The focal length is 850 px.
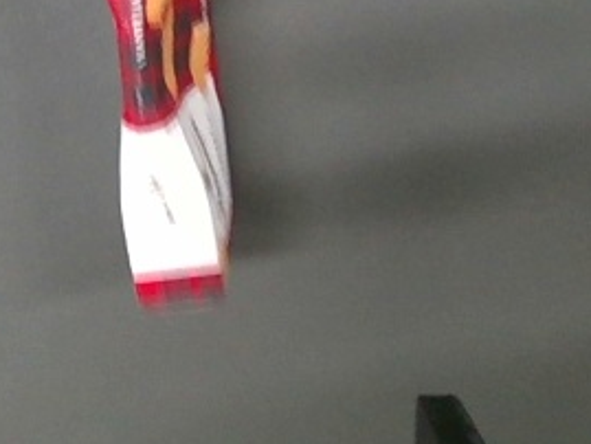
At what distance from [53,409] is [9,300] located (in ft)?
0.253

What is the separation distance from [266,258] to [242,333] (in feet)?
0.163

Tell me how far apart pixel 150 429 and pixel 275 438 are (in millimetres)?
76

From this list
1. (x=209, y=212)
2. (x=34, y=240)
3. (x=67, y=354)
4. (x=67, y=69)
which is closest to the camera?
(x=209, y=212)

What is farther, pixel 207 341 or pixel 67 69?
pixel 207 341

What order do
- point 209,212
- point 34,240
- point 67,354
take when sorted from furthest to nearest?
point 67,354 > point 34,240 > point 209,212

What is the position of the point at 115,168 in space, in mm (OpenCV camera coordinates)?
(-99, -30, 459)

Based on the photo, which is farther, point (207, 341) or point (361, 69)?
point (207, 341)

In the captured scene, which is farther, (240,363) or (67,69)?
(240,363)

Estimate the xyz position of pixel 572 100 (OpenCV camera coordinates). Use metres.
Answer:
(0.147, -0.066, 0.464)

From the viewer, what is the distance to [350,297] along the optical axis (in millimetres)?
501

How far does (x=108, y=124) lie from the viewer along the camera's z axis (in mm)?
450

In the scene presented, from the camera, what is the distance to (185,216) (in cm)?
36.9

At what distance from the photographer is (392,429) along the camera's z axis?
53.9 cm

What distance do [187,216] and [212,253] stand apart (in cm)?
2.1

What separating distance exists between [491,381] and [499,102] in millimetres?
172

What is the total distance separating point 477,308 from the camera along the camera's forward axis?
0.510 metres

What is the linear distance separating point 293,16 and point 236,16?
3.0 cm

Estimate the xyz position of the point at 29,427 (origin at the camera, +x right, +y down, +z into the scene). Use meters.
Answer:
(-0.162, 0.124, 0.521)

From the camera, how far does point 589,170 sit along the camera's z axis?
1.578 feet

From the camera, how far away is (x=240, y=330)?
1.657 ft

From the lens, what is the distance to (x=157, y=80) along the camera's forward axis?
1.139ft

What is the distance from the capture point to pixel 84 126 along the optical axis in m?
0.449
